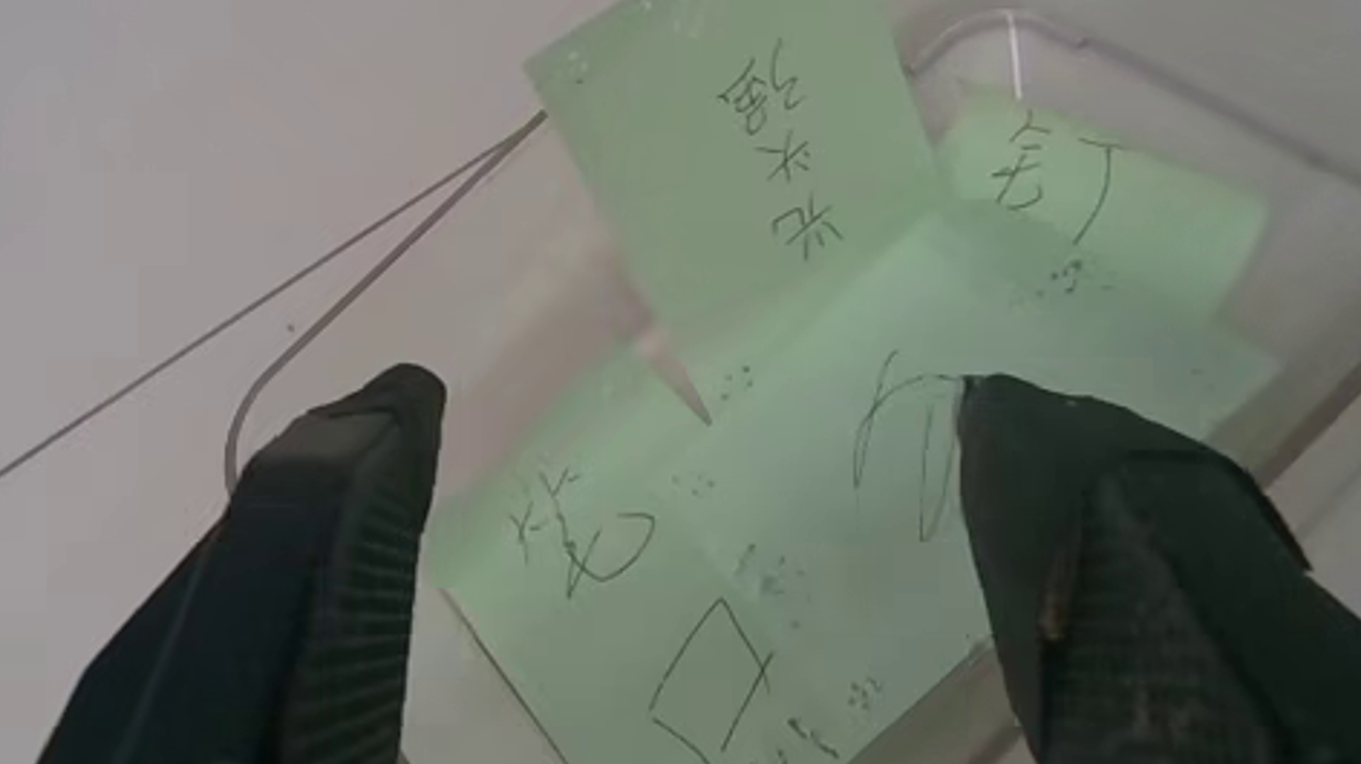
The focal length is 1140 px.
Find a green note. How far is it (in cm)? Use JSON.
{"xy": [1172, 226], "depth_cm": 18.0}
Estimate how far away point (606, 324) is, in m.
0.213
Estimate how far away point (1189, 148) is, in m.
0.187
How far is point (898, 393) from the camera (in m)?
0.180
